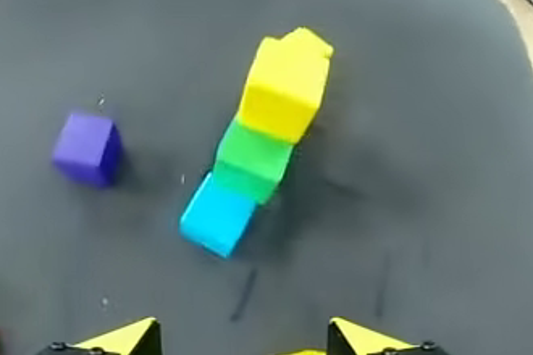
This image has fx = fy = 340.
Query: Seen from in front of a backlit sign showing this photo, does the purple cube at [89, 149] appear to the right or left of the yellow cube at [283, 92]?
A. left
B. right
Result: A. left
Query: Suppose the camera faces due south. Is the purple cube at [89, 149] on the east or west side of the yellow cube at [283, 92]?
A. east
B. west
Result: A. east
